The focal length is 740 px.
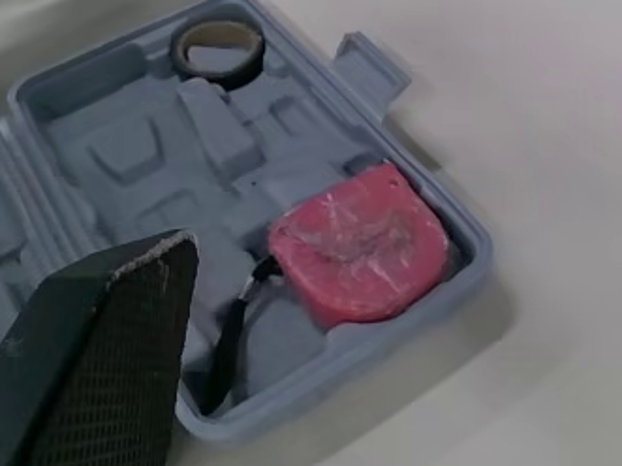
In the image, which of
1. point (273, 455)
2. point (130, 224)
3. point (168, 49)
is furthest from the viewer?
point (168, 49)

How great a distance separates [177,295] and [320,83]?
0.766 ft

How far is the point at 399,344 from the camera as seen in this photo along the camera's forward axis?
247mm

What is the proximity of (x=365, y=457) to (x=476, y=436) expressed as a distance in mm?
35

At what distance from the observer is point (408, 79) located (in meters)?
0.29

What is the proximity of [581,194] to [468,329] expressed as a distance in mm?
75

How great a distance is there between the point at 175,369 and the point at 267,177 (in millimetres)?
205

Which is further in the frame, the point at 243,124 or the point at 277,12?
the point at 277,12

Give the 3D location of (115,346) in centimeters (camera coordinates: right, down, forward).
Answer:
(-1.9, 1.1, 7.6)

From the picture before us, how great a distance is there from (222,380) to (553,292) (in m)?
0.12

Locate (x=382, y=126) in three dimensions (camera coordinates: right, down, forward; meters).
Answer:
(0.029, -0.043, 0.292)

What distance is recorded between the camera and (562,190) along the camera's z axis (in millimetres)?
279

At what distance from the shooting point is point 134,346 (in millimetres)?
81

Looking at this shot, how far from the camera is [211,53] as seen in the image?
1.142ft

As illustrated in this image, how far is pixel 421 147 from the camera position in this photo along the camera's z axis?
30.3 centimetres

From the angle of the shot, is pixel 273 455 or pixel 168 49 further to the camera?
pixel 168 49

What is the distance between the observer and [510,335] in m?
0.25

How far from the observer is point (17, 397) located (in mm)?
64

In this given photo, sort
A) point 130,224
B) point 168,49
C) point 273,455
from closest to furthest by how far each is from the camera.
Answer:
1. point 273,455
2. point 130,224
3. point 168,49

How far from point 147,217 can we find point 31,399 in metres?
0.23

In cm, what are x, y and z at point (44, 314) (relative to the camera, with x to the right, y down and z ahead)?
(-2.5, 0.8, 7.4)

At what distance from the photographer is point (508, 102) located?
0.31m

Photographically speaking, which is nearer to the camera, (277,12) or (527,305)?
(527,305)
